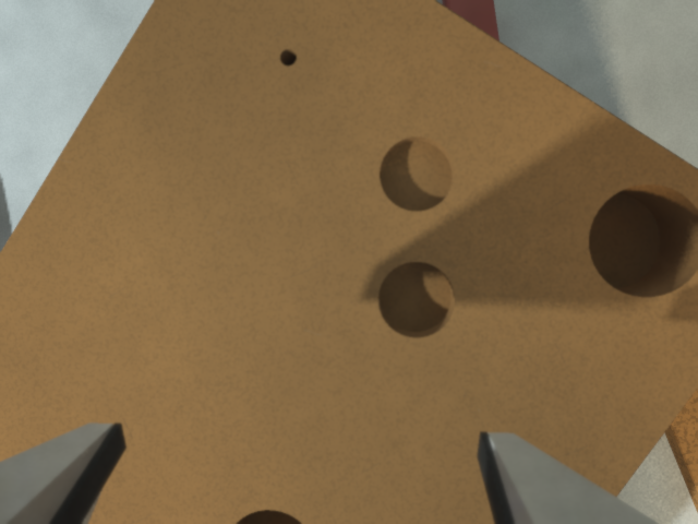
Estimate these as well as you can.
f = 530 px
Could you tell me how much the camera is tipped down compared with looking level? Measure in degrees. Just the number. 85
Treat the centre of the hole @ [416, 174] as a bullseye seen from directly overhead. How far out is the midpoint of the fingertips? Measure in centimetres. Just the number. 6.6
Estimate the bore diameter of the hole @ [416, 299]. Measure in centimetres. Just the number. 2.1
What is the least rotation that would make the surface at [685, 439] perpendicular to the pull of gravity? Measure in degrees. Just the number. 0
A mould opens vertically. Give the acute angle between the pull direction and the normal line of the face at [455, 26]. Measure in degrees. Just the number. 0
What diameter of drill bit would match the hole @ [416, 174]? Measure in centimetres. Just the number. 2.1
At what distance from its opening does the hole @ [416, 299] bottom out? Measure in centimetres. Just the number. 1.0
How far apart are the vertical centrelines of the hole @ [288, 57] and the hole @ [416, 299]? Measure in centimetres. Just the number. 7.7
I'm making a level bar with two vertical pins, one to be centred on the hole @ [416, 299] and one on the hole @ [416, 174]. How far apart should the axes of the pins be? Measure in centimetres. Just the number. 3.5
